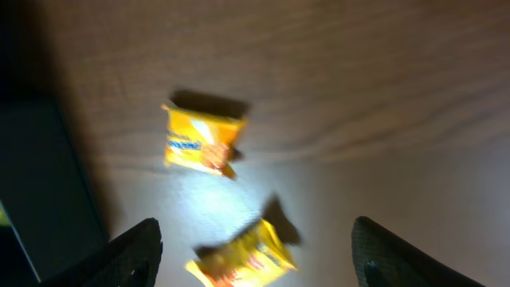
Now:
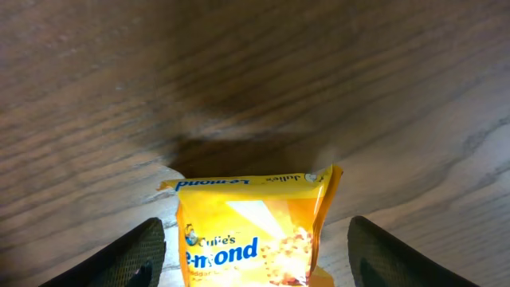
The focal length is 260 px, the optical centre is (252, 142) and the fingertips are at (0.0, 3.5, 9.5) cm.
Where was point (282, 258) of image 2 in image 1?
[211, 155]
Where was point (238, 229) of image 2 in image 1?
[193, 135]
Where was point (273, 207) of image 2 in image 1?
[212, 129]
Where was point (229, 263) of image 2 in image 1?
[186, 150]
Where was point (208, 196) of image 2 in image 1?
[184, 116]
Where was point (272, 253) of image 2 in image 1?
[207, 151]
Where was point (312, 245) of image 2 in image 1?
[227, 152]
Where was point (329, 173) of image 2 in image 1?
[243, 121]
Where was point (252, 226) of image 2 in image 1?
[200, 135]
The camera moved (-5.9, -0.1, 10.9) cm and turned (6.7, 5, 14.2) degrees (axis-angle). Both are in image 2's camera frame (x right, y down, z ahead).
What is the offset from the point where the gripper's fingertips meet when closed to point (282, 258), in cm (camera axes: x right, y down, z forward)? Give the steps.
Match in image 1: (211, 155)
Lens distortion: small
With the camera's turn undone = (211, 155) rotated by (-6.7, -5, -14.2) degrees = (195, 199)
Parallax in x = 195 - 282 = -87 px
Pixels from centre = 195 - 252 = -57 px
Depth = (focal length * move right - pixels from centre * move ahead) / parallax = (260 * (-5.9) - (-57) * 10.9) / (-87) = (-1534 - (-621.3)) / (-87) = -912.7 / (-87) = 10.5 cm
Right of the camera = (x - centre x) * depth / focal length = (282 - 252) * 10.5 / 260 = 1.2 cm
Down from the camera = (y - centre y) * depth / focal length = (258 - 142) * 10.5 / 260 = 4.7 cm
Offset = (right, down, depth) - fingertips = (1.2, 4.7, 10.5) - (0.0, 3.5, 9.5) = (1.2, 1.2, 1.0) cm
If I closed now, would that point be between the fingertips? maybe
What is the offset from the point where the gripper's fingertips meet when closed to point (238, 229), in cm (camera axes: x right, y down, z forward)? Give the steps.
Match in image 1: (193, 135)
Lens distortion: small
With the camera's turn undone = (193, 135) rotated by (-6.7, -5, -14.2) degrees = (172, 183)
Parallax in x = 172 - 238 = -66 px
Pixels from centre = 172 - 252 = -80 px
Depth = (focal length * move right - pixels from centre * move ahead) / parallax = (260 * (-5.9) - (-80) * 10.9) / (-66) = (-1534 - (-872)) / (-66) = -662 / (-66) = 10.0 cm
Right of the camera = (x - centre x) * depth / focal length = (238 - 252) * 10.0 / 260 = -0.5 cm
Down from the camera = (y - centre y) * depth / focal length = (229 - 142) * 10.0 / 260 = 3.3 cm
Offset = (right, down, depth) - fingertips = (-0.5, 3.3, 10.0) - (0.0, 3.5, 9.5) = (-0.5, -0.2, 0.5) cm
If I closed now, would that point be between the fingertips? yes
